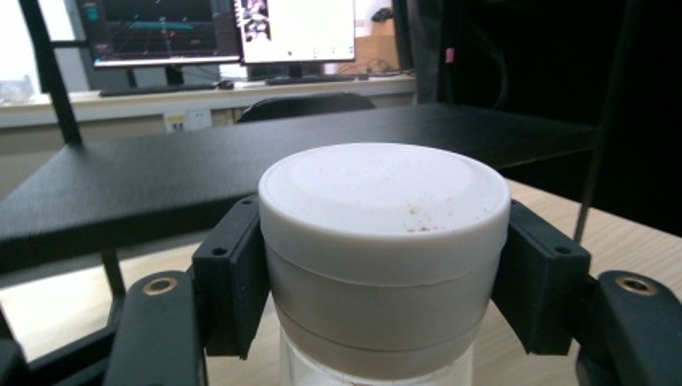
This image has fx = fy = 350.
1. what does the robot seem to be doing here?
it seems to be gripping a container by its white lid, maybe to lift it or twist it open.
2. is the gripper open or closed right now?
closed around something
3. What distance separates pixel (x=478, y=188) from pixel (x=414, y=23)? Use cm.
~151.9cm
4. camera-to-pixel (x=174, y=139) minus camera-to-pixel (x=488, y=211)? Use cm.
~23.7cm
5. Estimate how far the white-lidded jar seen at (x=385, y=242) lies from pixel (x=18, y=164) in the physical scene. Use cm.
~151.0cm
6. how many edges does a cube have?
a cube has 12 edges.
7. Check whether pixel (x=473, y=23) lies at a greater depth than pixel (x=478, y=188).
yes
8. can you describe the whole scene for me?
two black gripper fingers are holding the white lid of a clear container above a light wood surface. behind it there's a black shelf or table, and further back a desk with two monitors that are switched on. the right side of the background is mostly dark.
